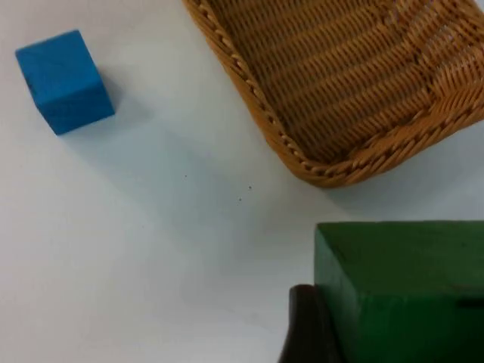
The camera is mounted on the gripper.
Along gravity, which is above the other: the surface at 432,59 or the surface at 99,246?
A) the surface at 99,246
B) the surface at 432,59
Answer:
B)
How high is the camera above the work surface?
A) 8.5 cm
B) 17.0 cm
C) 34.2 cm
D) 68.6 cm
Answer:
C)
